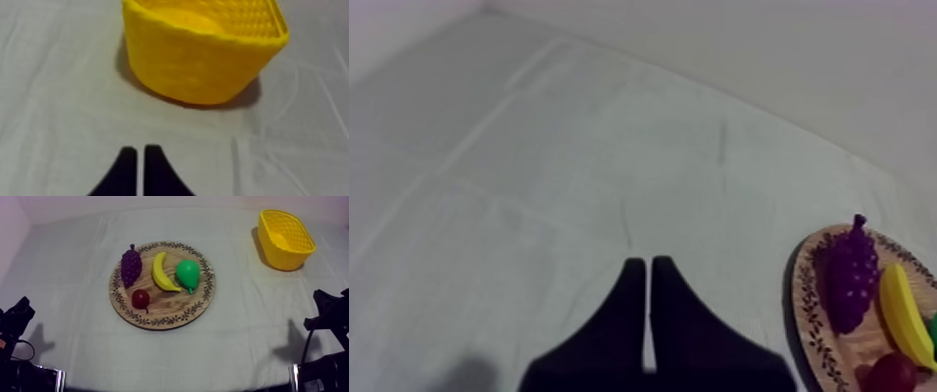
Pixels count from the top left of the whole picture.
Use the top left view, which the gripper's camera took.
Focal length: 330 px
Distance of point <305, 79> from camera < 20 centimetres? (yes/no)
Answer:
no
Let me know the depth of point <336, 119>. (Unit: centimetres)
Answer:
43.1 centimetres
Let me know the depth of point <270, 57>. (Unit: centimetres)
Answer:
33.1 centimetres
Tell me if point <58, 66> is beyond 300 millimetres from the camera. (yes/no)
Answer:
yes
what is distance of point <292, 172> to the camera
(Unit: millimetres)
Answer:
347 millimetres
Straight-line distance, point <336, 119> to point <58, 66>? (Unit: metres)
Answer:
0.380 metres
